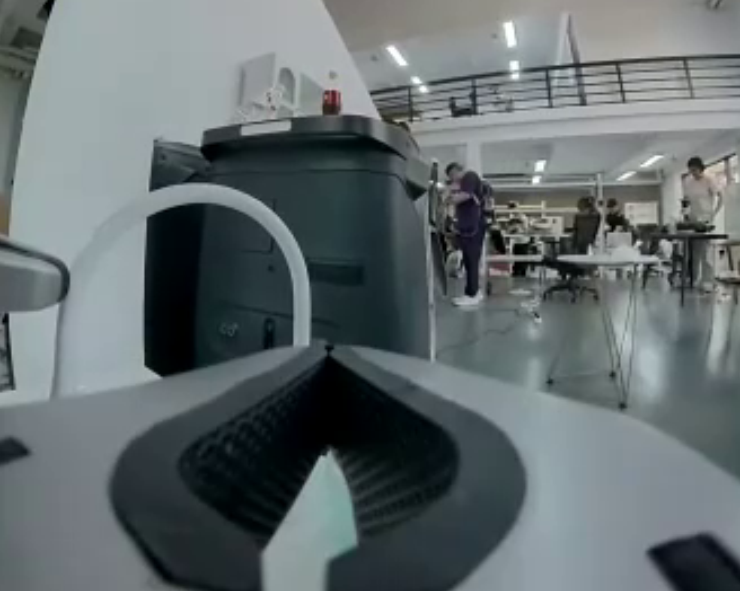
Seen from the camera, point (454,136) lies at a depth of 4784 millimeters.
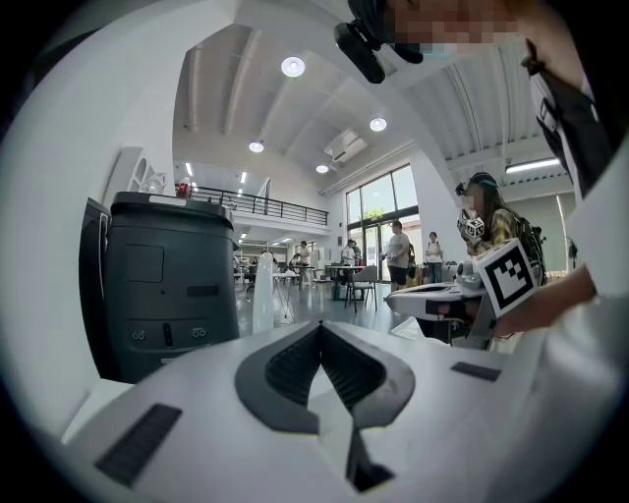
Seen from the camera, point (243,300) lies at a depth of 2726 millimeters.
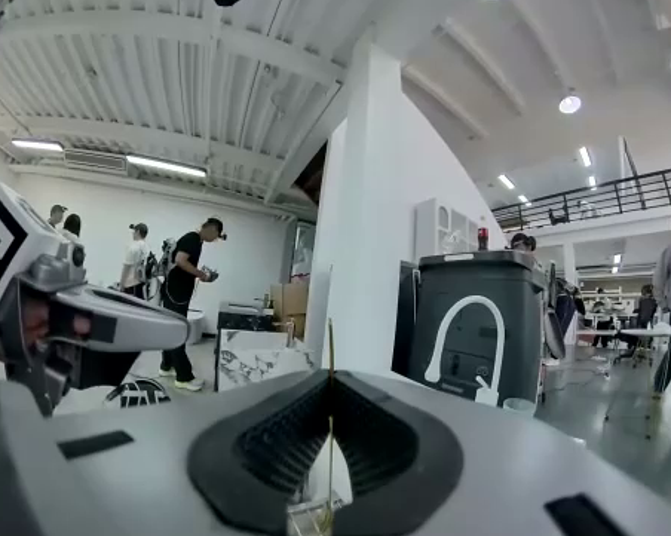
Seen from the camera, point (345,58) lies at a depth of 1330 millimeters.
